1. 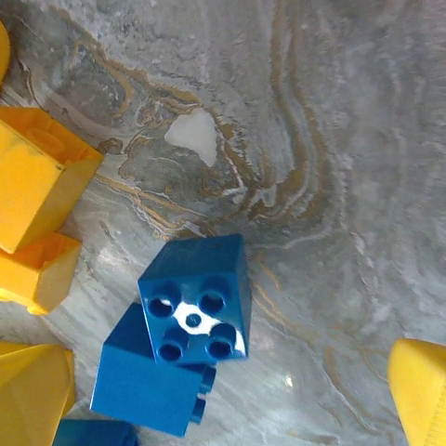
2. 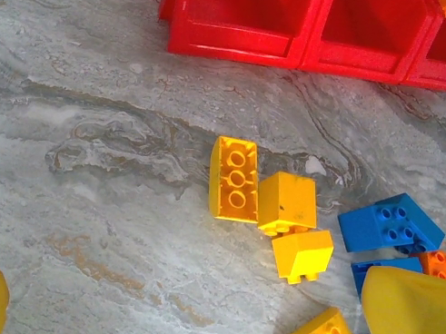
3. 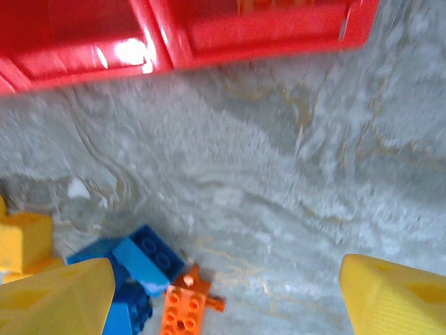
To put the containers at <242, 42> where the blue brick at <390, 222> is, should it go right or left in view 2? right
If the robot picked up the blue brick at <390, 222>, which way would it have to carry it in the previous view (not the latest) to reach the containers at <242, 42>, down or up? up
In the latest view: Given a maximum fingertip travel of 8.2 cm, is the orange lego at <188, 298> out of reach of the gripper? yes
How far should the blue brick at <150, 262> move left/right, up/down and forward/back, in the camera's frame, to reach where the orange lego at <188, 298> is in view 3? right: 2.6 cm; down: 3.2 cm; forward: 1.1 cm
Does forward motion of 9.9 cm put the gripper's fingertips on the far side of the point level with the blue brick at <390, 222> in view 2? no
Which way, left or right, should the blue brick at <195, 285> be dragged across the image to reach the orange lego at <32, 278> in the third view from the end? left
